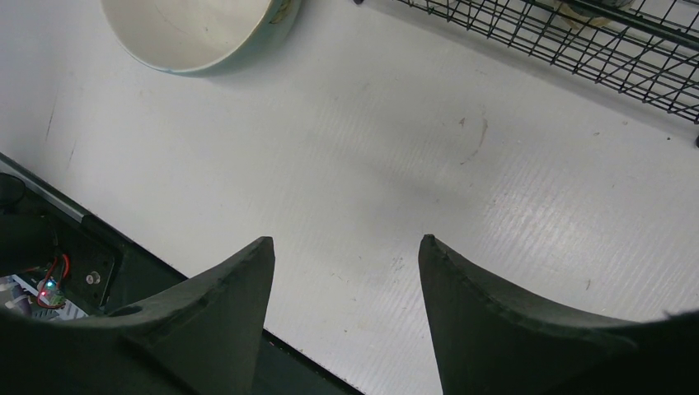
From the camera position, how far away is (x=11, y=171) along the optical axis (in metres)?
0.405

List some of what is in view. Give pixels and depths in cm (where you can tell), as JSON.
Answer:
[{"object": "black wire basket", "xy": [577, 40]}, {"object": "kitchen counter", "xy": [412, 148], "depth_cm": 27.0}, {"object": "white bowl", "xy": [189, 29], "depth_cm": 31.6}]

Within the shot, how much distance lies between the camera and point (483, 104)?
253mm

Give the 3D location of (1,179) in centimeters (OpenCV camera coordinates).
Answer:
(-39.7, -2.4, 40.1)

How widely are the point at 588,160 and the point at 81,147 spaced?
1.525ft

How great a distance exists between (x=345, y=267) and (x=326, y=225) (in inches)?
1.53

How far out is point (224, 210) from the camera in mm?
324

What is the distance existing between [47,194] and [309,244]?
0.318 m

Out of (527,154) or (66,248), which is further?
(66,248)

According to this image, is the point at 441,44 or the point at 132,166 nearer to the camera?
the point at 441,44

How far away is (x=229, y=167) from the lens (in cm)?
31.9

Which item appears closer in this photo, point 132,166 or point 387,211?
point 387,211

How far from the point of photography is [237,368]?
3.92 inches

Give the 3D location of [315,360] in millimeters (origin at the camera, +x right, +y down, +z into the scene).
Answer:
(-30, 139, 308)

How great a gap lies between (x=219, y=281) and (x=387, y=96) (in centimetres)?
21.5

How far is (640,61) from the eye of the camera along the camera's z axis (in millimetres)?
201

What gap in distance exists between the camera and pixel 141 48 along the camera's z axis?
25.9 centimetres

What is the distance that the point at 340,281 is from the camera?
295 mm
